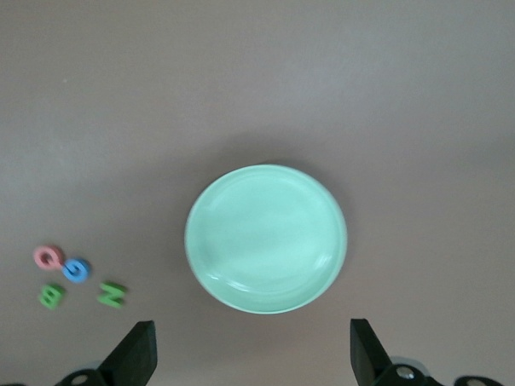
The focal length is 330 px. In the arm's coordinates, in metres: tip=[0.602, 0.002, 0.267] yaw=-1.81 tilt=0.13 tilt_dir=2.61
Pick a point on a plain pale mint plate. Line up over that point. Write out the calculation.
Plain pale mint plate: pixel (266, 230)
Where the gripper would land: (271, 203)
Gap right in the picture ≈ -0.008 m
Gap up in the picture ≈ -0.036 m
Picture right, in the arm's axes = (cos(yaw), sin(yaw)) = (cos(-1.81), sin(-1.81)) = (-0.237, -0.972)
Picture up, in the arm's axes = (-sin(yaw), cos(yaw)) = (0.972, -0.237)
Move = gap right × picture right + gap up × picture up = -0.008 × (-0.237, -0.972) + (-0.036) × (0.972, -0.237) = (-0.033, 0.016) m
New position = tip + move = (0.602, 0.002) + (-0.033, 0.016) = (0.569, 0.018) m
Length of the move = √((-0.033)² + 0.016²) = 0.037 m
Lined up to begin with (within 0.02 m)? 0.037 ≥ 0.02, so no
